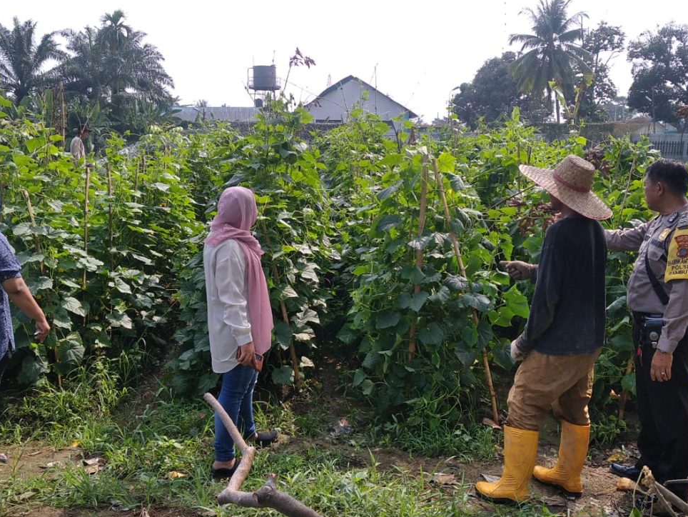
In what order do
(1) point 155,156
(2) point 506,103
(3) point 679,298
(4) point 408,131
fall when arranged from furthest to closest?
(2) point 506,103 > (1) point 155,156 > (4) point 408,131 > (3) point 679,298

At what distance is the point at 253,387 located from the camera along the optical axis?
3.78 m

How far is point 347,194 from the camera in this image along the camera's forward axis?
655 cm

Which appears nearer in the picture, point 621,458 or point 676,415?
point 676,415

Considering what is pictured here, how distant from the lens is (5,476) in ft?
11.5

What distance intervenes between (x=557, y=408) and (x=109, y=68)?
45.5 m

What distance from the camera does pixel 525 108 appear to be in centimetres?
4362

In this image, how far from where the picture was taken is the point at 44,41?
42984 millimetres

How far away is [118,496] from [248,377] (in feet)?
2.97

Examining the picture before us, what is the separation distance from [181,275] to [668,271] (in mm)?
3329

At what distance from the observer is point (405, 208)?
4127 mm

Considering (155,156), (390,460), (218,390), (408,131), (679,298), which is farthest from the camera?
(155,156)

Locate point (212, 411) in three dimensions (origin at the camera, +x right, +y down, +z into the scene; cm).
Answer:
(-90, 104, 410)

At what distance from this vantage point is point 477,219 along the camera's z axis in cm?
423

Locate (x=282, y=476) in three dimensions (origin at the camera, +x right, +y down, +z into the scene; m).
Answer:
(-0.35, 1.23, 3.40)

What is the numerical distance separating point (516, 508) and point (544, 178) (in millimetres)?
1740

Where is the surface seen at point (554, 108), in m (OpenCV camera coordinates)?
(14.62, -10.45, 41.07)

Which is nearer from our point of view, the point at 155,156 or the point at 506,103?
the point at 155,156

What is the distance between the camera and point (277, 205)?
14.3 feet

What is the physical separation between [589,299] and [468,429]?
1385mm

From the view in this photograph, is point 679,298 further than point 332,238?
No

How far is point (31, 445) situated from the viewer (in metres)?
3.94

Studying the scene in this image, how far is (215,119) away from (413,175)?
555 centimetres
